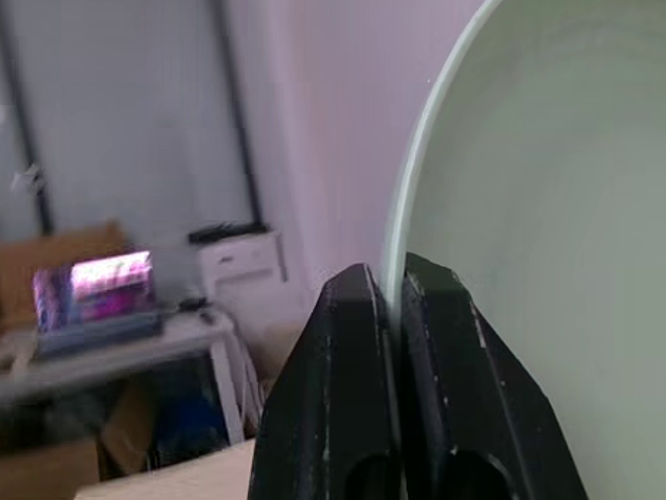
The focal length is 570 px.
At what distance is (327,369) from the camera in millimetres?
66

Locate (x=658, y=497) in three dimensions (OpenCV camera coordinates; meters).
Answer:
(0.075, 0.057, 0.131)

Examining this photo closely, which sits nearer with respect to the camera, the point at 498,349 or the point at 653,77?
the point at 498,349

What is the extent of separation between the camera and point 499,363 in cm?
6.9

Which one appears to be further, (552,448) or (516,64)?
(516,64)

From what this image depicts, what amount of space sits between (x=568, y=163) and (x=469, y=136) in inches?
1.07

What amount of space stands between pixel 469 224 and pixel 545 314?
27 millimetres

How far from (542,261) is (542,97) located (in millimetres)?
36

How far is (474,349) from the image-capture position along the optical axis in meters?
0.070

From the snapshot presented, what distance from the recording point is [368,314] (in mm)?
73

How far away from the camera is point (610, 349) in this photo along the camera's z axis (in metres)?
0.126

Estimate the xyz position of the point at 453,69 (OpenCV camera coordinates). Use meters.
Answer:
(0.020, -0.029, 0.092)

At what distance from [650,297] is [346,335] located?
95mm

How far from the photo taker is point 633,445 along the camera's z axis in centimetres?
12.7

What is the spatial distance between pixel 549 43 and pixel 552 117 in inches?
0.63

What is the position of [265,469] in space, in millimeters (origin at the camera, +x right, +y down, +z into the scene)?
(-7, 24, 61)

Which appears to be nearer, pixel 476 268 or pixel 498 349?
pixel 498 349

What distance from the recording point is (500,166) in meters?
0.120

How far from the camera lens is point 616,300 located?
12.8 centimetres

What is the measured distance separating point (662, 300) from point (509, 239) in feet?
0.142

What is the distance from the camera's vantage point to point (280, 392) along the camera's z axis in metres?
0.067
